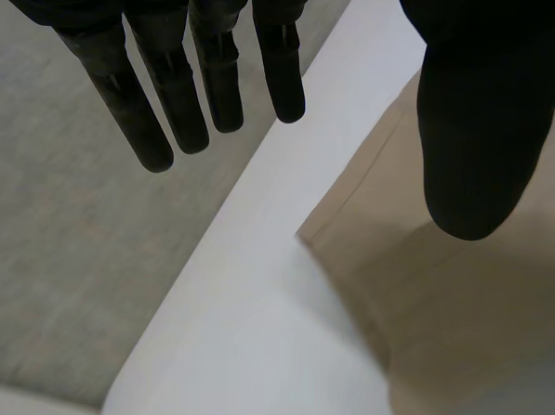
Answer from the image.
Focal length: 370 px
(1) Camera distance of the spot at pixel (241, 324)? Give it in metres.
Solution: 0.371 m
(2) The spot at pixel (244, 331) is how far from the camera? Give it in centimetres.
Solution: 35.9 cm
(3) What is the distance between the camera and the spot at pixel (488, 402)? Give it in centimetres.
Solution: 17.1 cm
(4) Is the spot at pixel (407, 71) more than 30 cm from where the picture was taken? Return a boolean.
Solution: true
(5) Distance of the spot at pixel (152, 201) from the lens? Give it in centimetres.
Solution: 58.4 cm
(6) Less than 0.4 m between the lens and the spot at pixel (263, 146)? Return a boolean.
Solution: false
